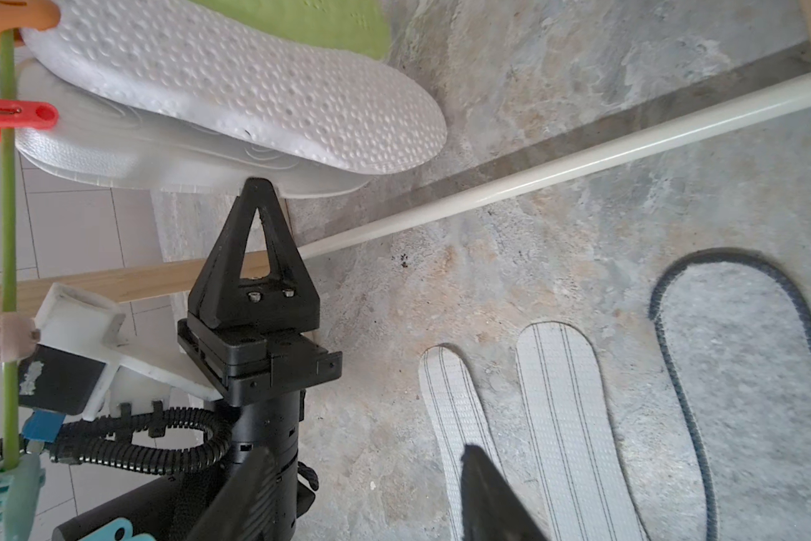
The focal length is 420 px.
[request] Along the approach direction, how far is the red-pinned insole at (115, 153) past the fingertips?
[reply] Around 4.5in forward.
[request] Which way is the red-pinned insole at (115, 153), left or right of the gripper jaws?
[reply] The red-pinned insole at (115, 153)? left.
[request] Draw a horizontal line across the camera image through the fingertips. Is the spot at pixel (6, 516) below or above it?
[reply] In the camera image, the spot at pixel (6, 516) is below the fingertips.
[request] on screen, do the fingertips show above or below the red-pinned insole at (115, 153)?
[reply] The fingertips appear below the red-pinned insole at (115, 153) in the frame.
